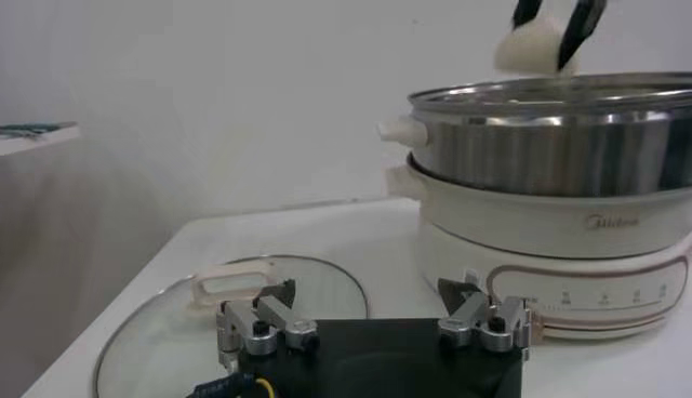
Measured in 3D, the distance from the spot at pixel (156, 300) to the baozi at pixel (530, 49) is 52 cm.
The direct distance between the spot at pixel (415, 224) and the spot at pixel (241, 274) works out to 33 cm.
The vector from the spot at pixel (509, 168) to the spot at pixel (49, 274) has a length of 92 cm.
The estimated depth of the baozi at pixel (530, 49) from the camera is 35 cm.
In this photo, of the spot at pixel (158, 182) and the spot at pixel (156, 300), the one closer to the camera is the spot at pixel (156, 300).
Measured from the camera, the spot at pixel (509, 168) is 29 cm away.
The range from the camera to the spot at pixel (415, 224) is 61 cm.
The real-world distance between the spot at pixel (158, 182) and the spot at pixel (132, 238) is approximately 14 cm.
